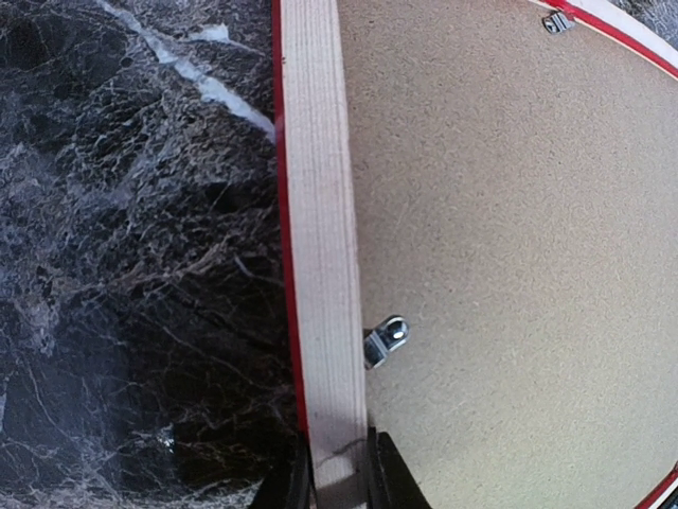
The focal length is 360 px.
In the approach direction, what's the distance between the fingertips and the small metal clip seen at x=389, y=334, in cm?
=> About 2.5 centimeters.
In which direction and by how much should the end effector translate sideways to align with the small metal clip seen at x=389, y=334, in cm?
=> For the small metal clip seen at x=389, y=334: 1.5 centimeters right.
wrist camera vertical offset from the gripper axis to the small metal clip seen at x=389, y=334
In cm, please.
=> Go 2.2 centimeters up.
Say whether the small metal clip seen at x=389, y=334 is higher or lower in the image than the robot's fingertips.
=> The small metal clip seen at x=389, y=334 is higher in the image.
